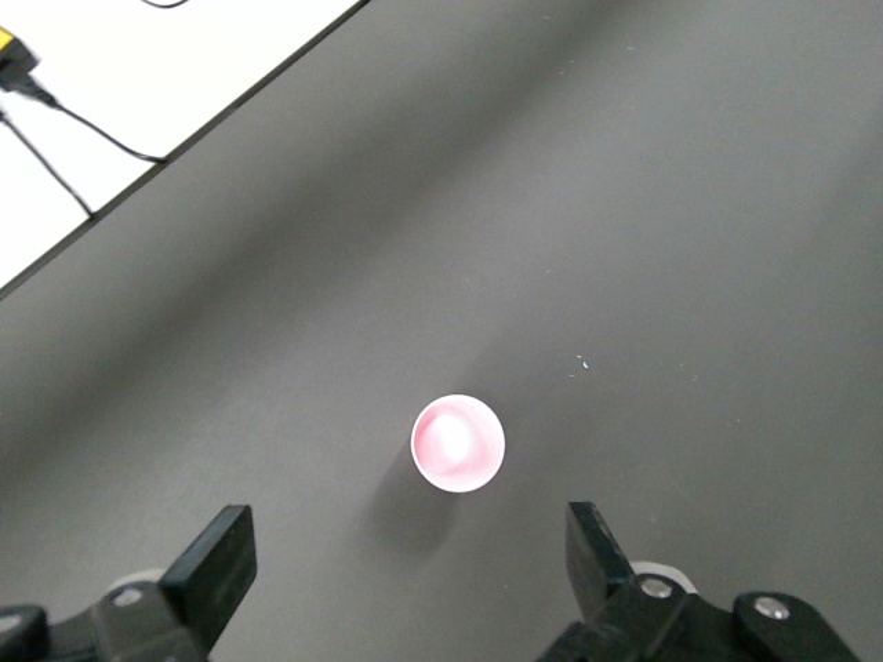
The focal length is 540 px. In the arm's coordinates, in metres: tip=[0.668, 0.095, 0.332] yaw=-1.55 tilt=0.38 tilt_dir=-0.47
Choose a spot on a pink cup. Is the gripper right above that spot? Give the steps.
Pink cup: pixel (458, 440)
Spot straight below the gripper: (369, 494)
Gap right in the image: about 0.072 m
Gap up in the image: about 0.045 m
Image right, in the arm's axes = (cos(yaw), sin(yaw)) = (cos(-1.55), sin(-1.55)) = (0.021, -1.000)
Image up, in the arm's axes = (-sin(yaw), cos(yaw)) = (1.000, 0.021)
Move = gap right * image right + gap up * image up = 0.072 * (0.021, -1.000) + 0.045 * (1.000, 0.021) = (0.047, -0.071) m
Target = tip + move = (0.668, 0.095) + (0.047, -0.071) = (0.715, 0.024) m
Distance to move = sqrt(0.047^2 + (-0.071)^2) = 0.085 m
Lined up (within 0.02 m)? 0.085 >= 0.02, so no
